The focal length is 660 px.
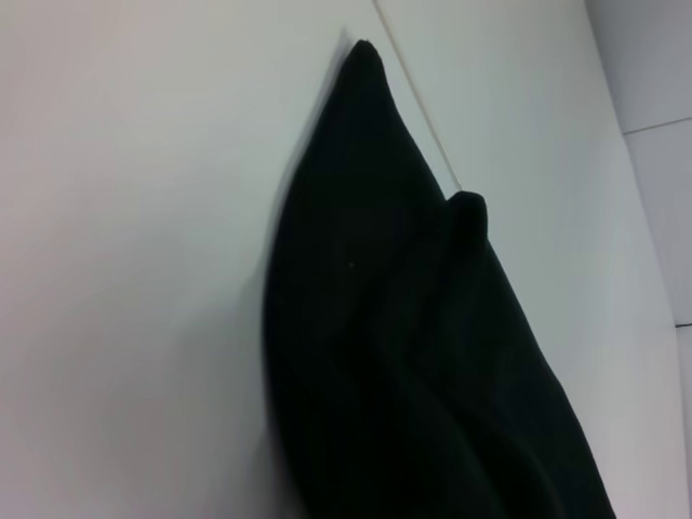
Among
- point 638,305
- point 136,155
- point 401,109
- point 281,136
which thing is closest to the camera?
point 136,155

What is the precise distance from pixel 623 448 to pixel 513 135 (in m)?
0.314

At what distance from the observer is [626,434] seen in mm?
601

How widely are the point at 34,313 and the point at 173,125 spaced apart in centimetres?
6.1

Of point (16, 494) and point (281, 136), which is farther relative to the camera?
point (281, 136)

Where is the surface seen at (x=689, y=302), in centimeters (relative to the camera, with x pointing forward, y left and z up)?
(108.4, -57.0, -6.3)

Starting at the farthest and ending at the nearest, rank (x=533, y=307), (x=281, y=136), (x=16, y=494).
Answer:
(x=533, y=307) → (x=281, y=136) → (x=16, y=494)

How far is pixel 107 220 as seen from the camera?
14.2 cm

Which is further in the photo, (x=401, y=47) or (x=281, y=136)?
(x=401, y=47)

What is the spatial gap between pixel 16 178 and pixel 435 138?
219mm

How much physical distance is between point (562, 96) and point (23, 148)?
1.782 feet

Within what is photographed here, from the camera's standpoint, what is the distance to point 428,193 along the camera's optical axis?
27.3cm

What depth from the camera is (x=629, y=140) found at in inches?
35.95

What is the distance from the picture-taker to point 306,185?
204 mm

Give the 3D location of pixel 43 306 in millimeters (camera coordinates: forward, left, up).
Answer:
(126, 56, -8)

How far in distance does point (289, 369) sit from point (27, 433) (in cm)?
7.6

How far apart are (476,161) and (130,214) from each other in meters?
0.245

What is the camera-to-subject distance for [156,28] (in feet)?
0.537

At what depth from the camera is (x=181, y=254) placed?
0.159 meters

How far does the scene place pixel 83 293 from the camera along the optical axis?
13.4 cm

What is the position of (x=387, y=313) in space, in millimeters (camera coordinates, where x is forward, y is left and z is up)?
(222, -16, -17)

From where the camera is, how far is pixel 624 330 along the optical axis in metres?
0.677
